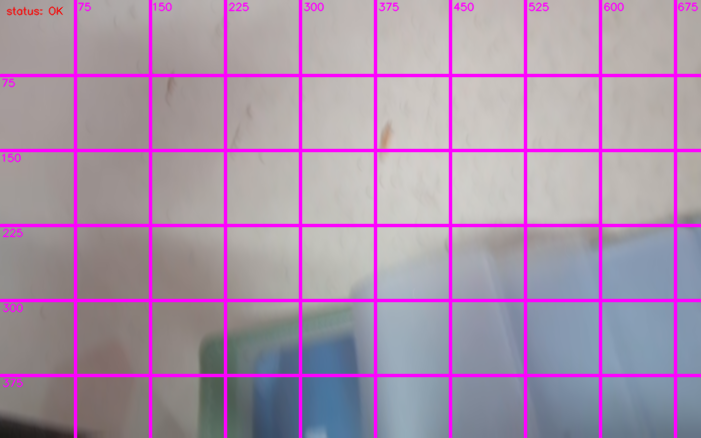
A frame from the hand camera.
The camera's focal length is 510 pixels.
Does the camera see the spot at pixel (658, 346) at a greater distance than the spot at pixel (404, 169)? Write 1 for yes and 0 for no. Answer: 0
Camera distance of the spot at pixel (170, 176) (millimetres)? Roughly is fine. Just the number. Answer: 222
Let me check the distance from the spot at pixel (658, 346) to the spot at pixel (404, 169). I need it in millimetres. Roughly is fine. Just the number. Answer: 82
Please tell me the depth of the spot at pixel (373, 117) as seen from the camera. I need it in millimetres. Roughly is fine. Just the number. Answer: 160
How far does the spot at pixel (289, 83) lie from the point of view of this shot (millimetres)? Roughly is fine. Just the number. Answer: 190
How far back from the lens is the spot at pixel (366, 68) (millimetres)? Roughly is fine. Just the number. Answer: 167
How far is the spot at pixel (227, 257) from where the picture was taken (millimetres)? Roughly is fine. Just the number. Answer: 187
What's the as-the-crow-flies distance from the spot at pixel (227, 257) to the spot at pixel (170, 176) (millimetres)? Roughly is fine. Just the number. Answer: 52
